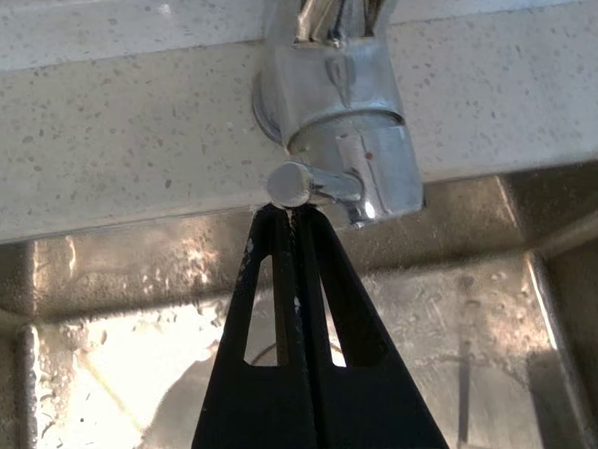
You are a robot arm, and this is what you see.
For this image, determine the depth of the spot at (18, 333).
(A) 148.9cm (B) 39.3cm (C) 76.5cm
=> (B)
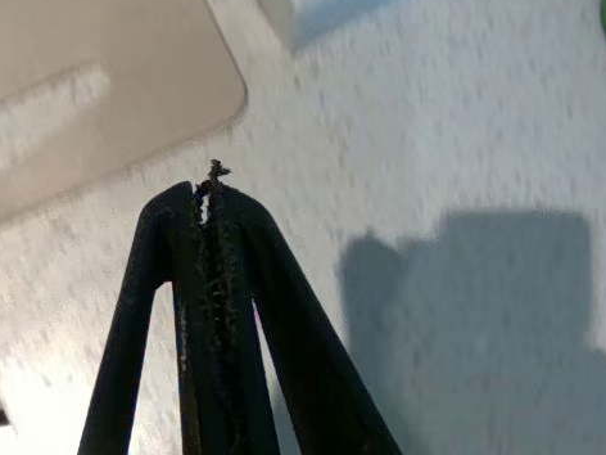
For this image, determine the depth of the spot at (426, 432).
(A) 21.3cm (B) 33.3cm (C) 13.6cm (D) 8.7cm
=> (B)
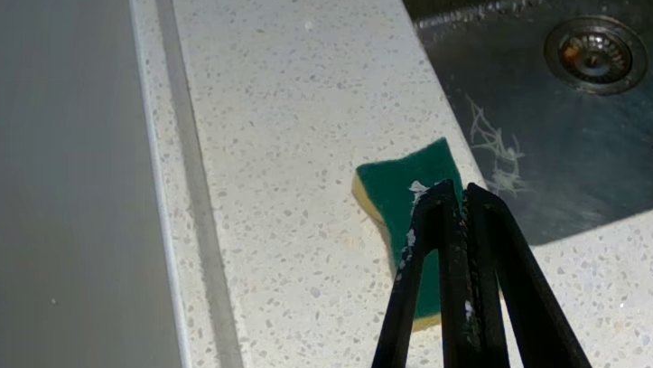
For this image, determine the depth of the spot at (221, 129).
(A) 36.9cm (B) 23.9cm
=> (A)
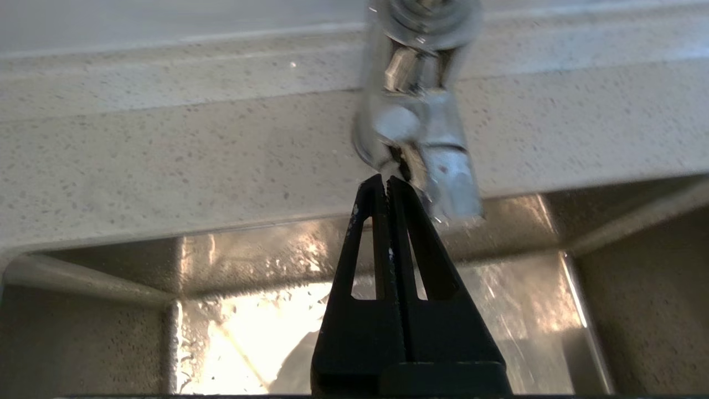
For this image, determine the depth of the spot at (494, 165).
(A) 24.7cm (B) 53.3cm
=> (A)
